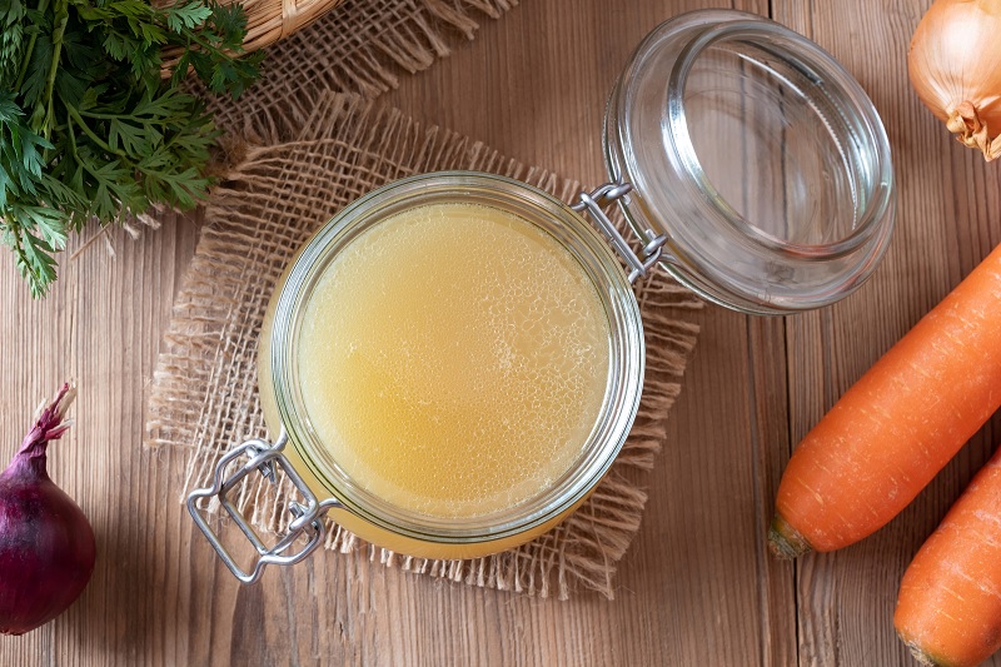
Compute the depth of the spot at x=403, y=402 in camera coordinates.
~367 mm
Q: distance between the glass jar lid at x=752, y=163 and the metal wire bail clasp at x=298, y=509?
~174 mm
I'm wondering how far the spot at x=994, y=363 is from the jar rim at x=577, y=247.
~138 mm
What is the depth value of the jar rim?
~384 mm
Which is further off, the glass jar lid or the metal wire bail clasp at x=298, y=509?
the glass jar lid
How far into the scene is the spot at x=994, y=363, counting from the camera?
~426 mm
